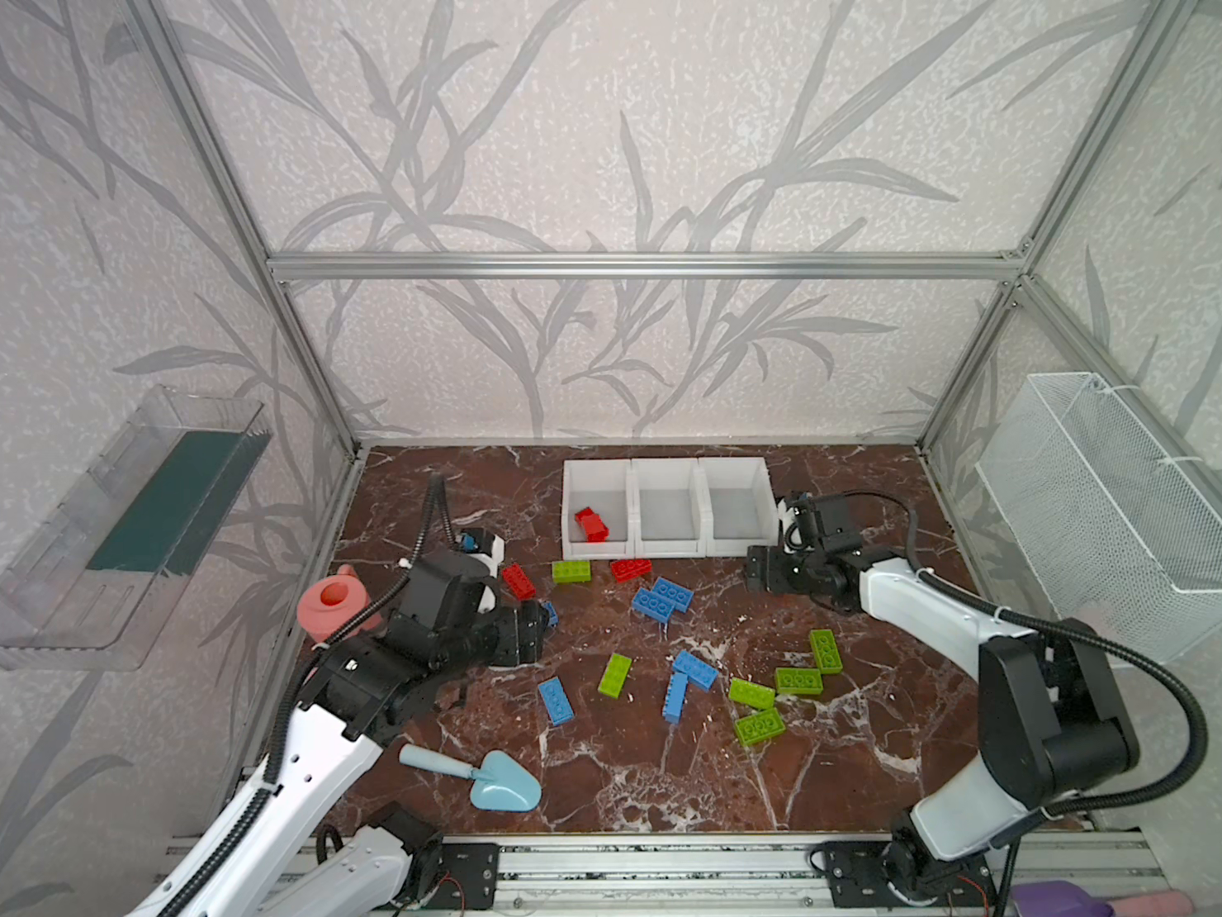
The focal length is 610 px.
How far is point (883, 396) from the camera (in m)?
1.20
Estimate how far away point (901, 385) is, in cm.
117.9
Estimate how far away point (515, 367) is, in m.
1.13
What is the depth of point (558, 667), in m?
0.93
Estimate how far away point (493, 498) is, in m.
1.15
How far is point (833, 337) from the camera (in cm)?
109.7
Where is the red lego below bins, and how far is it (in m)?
(627, 571), 1.021 m
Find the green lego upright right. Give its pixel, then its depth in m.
(829, 662), 0.916 m
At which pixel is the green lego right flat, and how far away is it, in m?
(788, 679), 0.896 m
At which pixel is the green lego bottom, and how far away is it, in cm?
(750, 730), 85.3 cm
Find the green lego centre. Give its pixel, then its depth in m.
(611, 683), 0.908 m
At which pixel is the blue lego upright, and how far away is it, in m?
(676, 700), 0.871 m
